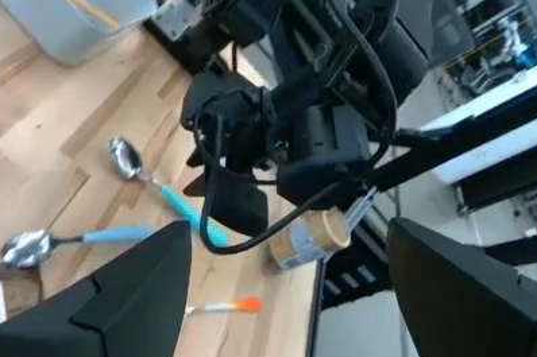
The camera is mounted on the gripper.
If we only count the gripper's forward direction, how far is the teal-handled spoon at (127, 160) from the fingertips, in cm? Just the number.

37.4

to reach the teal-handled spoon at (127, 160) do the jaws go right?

No.

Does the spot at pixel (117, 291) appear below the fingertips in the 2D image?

Yes.

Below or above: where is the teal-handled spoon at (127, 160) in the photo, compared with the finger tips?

Above.

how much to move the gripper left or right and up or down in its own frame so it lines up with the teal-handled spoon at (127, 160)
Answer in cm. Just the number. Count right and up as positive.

[-15.4, -11.6]

